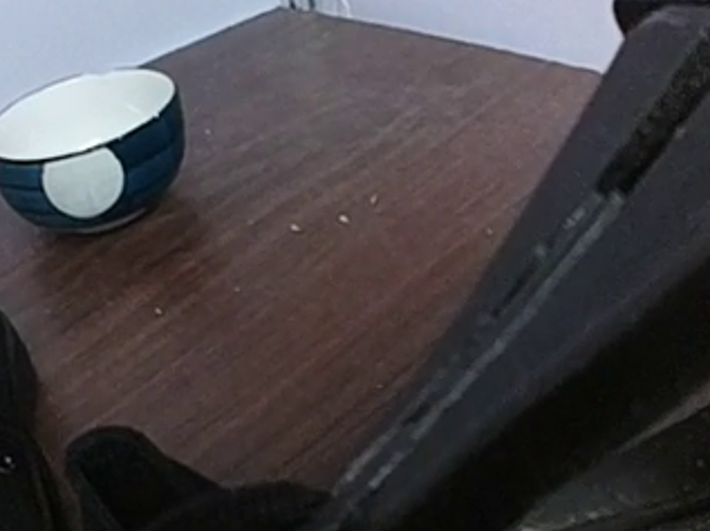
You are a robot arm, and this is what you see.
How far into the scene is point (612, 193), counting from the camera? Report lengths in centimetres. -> 7.0 cm.
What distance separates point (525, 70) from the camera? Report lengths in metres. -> 0.528 m.
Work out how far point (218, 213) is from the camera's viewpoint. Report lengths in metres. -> 0.403 m.
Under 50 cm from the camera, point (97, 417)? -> Yes.
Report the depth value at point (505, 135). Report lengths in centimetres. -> 44.5 cm.
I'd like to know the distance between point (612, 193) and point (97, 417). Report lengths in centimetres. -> 26.2 cm.
